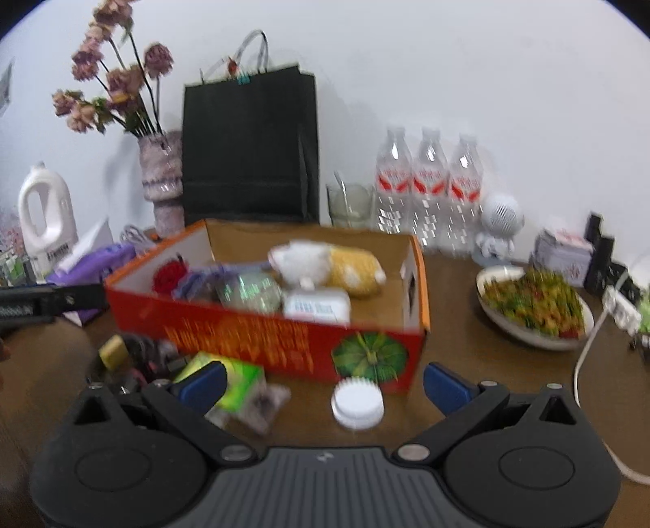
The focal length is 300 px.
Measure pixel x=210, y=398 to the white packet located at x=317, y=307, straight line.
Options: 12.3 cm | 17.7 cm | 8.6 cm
17.7 cm

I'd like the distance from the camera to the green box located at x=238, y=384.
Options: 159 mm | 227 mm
227 mm

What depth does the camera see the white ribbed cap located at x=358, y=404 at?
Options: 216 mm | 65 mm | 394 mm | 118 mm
216 mm

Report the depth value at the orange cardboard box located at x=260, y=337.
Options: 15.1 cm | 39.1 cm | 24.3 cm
24.3 cm

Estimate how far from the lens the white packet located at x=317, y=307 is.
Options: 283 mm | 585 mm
283 mm

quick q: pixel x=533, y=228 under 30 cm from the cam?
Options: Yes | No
No

